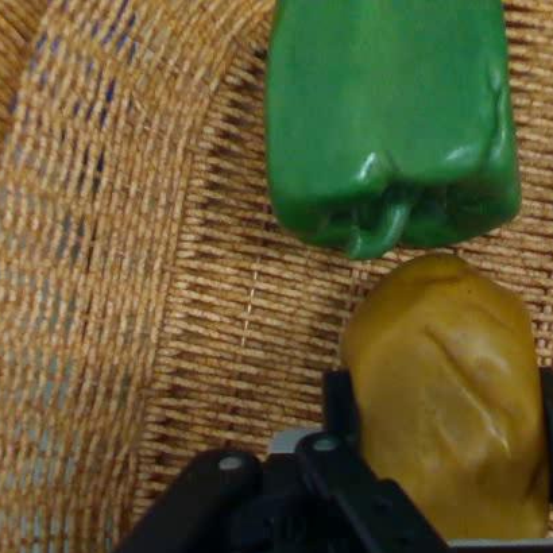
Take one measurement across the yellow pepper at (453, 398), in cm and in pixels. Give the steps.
True size ≈ 3.9 cm
Edge pixels: (357, 407), (540, 391)
Apparent size = sqrt((540 - 357)^2 + (407 - 391)^2) = 184 px
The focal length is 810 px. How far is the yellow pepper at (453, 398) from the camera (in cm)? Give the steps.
Distance from the camera = focal length * true size / apparent size = 810 * 3.9 / 184 = 17.2 cm
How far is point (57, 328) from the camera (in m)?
0.24
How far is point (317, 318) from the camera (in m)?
0.25
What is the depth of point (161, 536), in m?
0.12
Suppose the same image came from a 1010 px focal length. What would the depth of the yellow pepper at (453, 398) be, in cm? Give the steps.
Distance from the camera = focal length * true size / apparent size = 1010 * 3.9 / 184 = 21.4 cm
